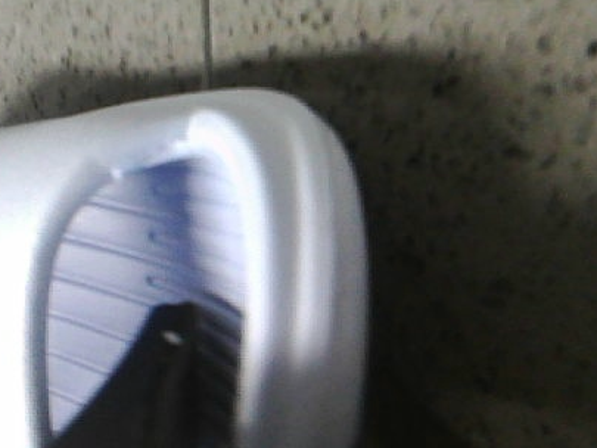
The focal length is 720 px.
What distance is the spot at (491, 417) from the camera at? Give it in cm. Round it.
11 cm or so.
Which one is more distant from the lens: the spot at (93, 90) or the spot at (249, 414)?
The spot at (93, 90) is further away.
Camera-to-spot at (459, 98) range? Give it in cm. Round it.
I'd say 11 cm.
Would you say the spot at (425, 423) lies more than 6 cm from where the camera is?
Yes
I'd like the distance from the camera to the spot at (366, 49). Give it in cm. Round it.
Its depth is about 12 cm.
If I'm looking through this camera, how far away is the spot at (106, 236)? Give it in cm. Round it.
Around 13 cm.
